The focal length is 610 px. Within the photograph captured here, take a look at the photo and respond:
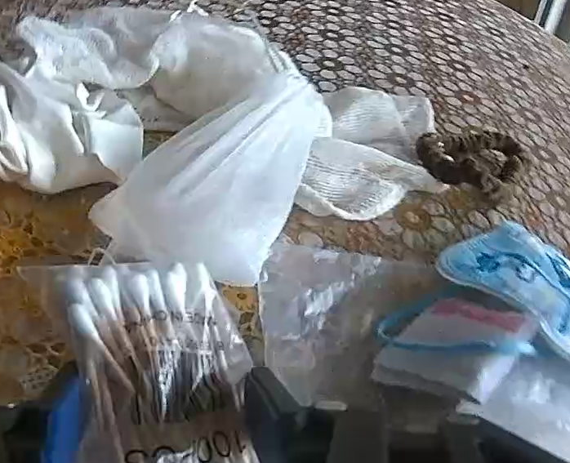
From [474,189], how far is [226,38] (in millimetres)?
155

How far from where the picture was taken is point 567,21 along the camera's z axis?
1.516 m

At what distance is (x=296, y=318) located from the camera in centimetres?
23.5

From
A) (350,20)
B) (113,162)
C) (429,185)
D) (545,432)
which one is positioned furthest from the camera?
(350,20)

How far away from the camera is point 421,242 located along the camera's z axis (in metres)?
0.283

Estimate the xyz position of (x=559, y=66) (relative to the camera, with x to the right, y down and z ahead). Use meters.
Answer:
(0.246, -0.141, 0.482)

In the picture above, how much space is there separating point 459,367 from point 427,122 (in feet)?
0.583

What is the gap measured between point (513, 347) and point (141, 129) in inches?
7.81

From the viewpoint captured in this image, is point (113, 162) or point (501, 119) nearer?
point (113, 162)

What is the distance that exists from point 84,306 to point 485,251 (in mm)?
178

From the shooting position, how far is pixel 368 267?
0.854 ft

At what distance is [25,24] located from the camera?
0.285m

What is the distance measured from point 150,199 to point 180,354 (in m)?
0.096

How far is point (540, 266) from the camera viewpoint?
245 mm

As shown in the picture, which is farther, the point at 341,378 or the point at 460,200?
the point at 460,200

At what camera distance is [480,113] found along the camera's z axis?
38.8 cm

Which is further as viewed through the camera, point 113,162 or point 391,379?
point 113,162

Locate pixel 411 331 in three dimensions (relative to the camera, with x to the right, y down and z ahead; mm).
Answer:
(49, 37, 228)

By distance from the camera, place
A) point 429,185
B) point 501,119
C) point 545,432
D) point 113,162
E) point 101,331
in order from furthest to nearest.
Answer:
point 501,119 → point 429,185 → point 113,162 → point 545,432 → point 101,331

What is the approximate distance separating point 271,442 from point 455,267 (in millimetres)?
155

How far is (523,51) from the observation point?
0.486m

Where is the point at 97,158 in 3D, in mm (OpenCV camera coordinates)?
(-80, -32, 253)

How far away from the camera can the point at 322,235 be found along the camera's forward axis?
0.272 m
